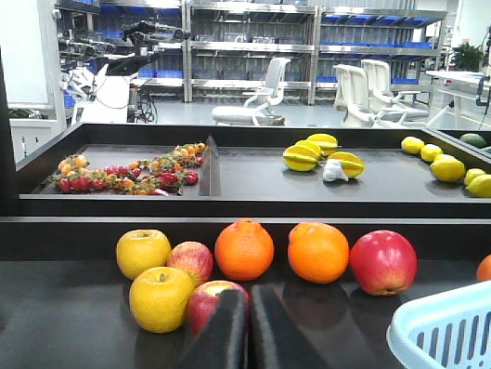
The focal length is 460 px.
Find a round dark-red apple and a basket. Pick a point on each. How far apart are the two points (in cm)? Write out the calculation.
Round dark-red apple: pixel (382, 259), depth: about 64.6 cm
Basket: pixel (455, 339), depth: about 40.1 cm
Difference in the image plane: about 4.2 cm
Depth difference = 64.6 - 40.1 = 24.5 cm
Straight-line distance = sqrt(difference in the image plane^2 + depth difference^2) = sqrt(4.2^2 + 24.5^2) = 24.9 cm
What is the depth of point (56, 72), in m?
1.341
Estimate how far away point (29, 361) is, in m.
0.522
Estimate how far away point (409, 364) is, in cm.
33.2
